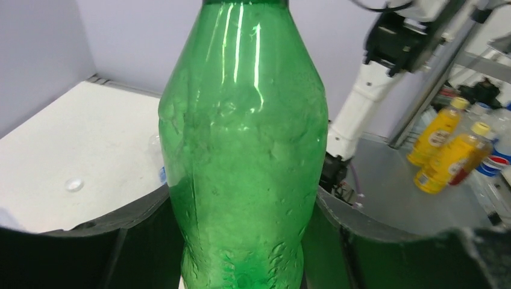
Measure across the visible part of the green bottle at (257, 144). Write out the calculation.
Actual size ≈ 5.6 cm
Edge pixels: (161, 144), (326, 144)
Size in pixels = 326 - 161 = 165 px
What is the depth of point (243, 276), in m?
0.096
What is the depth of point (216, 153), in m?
0.074
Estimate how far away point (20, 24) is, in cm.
61.3
